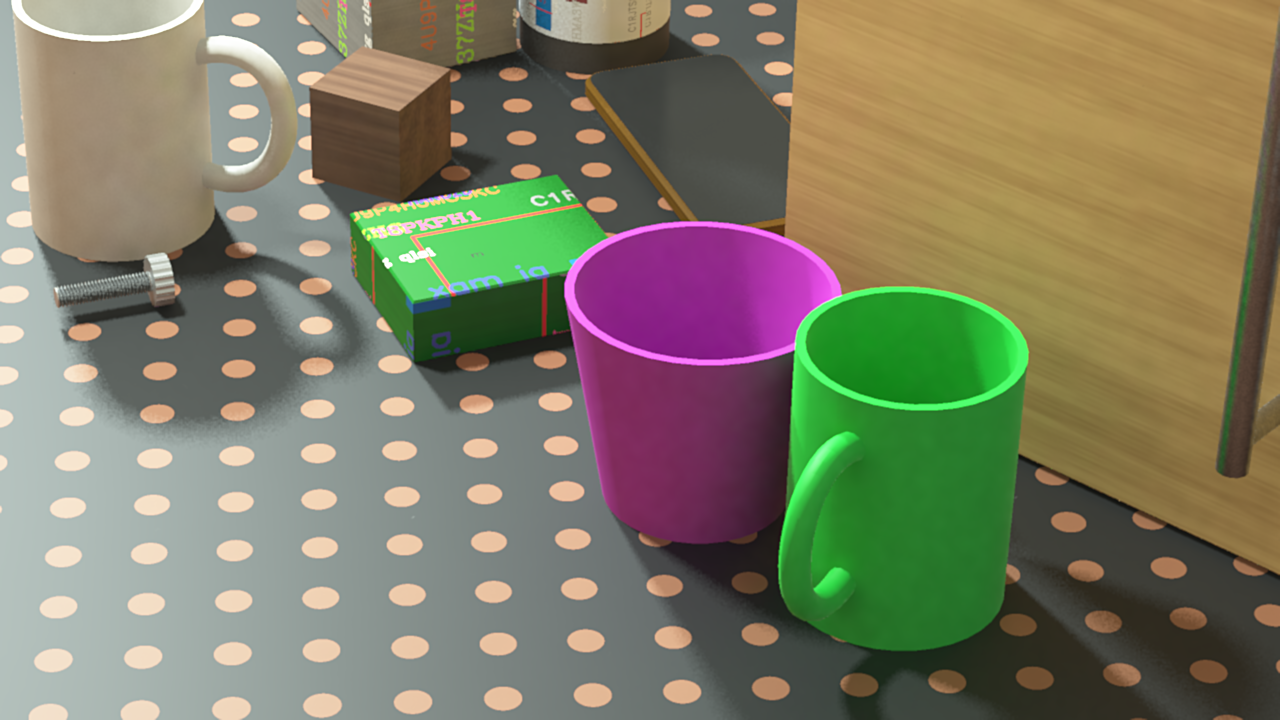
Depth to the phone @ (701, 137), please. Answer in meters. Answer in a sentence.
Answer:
I'd estimate 1.328 m.
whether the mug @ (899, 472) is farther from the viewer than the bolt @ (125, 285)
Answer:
no
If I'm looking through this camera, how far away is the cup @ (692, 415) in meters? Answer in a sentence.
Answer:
The camera is 1.065 m from the cup @ (692, 415).
